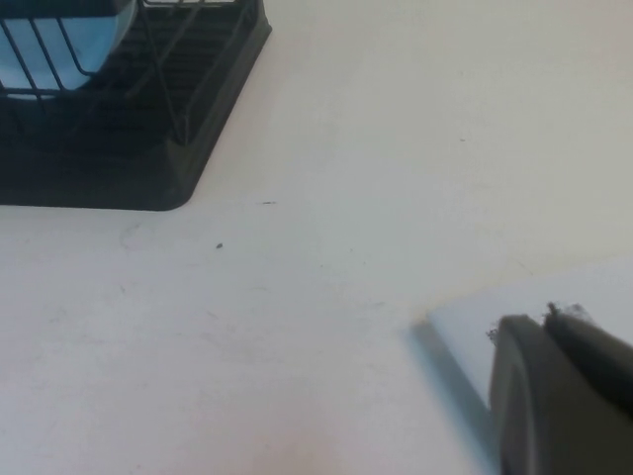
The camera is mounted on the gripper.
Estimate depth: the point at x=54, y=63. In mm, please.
439 mm

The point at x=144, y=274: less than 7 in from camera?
nope

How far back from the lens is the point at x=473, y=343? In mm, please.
267 mm

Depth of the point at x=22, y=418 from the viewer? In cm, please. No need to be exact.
27 cm

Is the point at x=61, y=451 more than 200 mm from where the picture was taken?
yep

